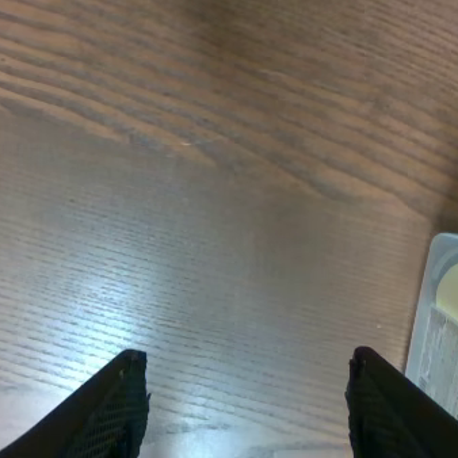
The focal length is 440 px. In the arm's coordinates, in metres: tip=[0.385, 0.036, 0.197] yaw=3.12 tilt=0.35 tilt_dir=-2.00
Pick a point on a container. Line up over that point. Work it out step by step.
Container: at (455, 367)
Spot straight below the gripper: (192, 224)
Gap right in the image ~ 0.155 m
Gap up in the image ~ -0.079 m
Image right, in the arm's axes = (cos(yaw), sin(yaw)) = (cos(3.12), sin(3.12)) = (-1.000, 0.022)
Image up, in the arm's axes = (-sin(yaw), cos(yaw)) = (-0.022, -1.000)
Move = gap right * image right + gap up * image up = 0.155 * (-1.000, 0.022) + (-0.079) * (-0.022, -1.000) = (-0.153, 0.082) m
Goal = tip + move = (0.385, 0.036) + (-0.153, 0.082) = (0.232, 0.118) m
Distance to move = sqrt((-0.153)**2 + 0.082**2) = 0.174 m
Already lined up (within 0.02 m)? 0.174 >= 0.02, so no
